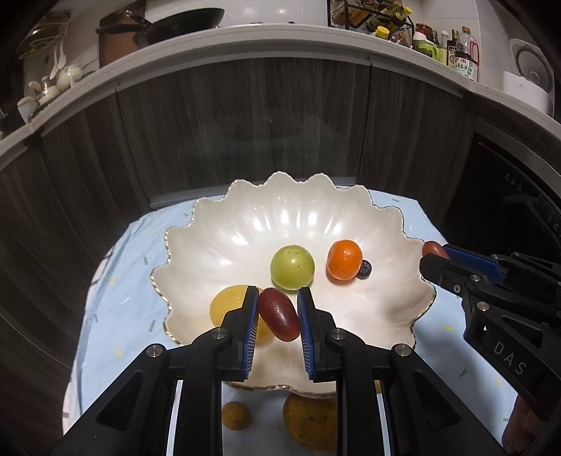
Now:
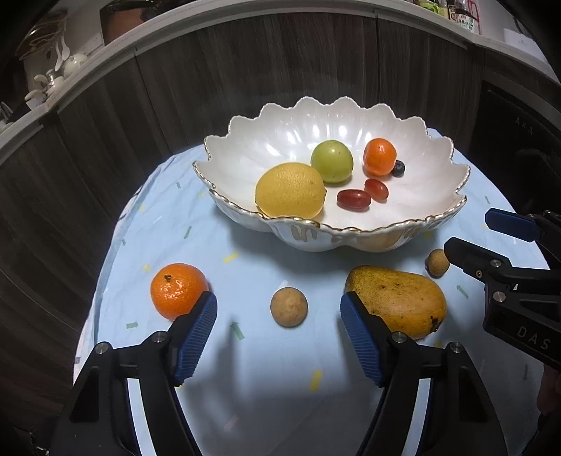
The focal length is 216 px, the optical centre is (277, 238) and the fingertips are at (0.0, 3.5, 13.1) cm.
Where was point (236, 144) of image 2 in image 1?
[200, 232]
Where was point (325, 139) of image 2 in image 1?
[293, 231]
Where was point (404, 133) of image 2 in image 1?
[375, 229]
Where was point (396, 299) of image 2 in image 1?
[321, 429]
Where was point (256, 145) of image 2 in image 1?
[221, 232]
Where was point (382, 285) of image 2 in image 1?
[311, 417]
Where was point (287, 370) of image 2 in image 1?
out of view
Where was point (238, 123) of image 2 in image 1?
[204, 206]
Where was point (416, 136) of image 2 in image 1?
[387, 235]
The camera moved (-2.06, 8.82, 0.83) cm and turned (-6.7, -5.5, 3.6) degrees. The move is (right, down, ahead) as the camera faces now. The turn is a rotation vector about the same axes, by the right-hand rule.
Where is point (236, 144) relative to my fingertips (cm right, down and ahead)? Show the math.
Same point in image 1: (200, 232)
Lens distortion: too large to triangulate
Estimated depth ≈ 25.1 cm
Right of the camera ≈ -5.2 cm
Down from the camera ≈ -11.9 cm
Offset = (right, down, depth) - fingertips = (-5.2, -11.9, 25.1) - (0.0, 3.5, 13.1) = (-5.2, -15.4, 12.0) cm
Would the fingertips close on that exact spot? no
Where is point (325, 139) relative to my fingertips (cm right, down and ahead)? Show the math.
Same point in image 1: (293, 231)
Lens distortion: too large to triangulate
Estimated depth ≈ 28.9 cm
Right of the camera ≈ 7.0 cm
Down from the camera ≈ -14.6 cm
Offset = (right, down, depth) - fingertips = (7.0, -14.6, 28.9) - (0.0, 3.5, 13.1) = (7.0, -18.1, 15.8) cm
Would the fingertips close on that exact spot? no
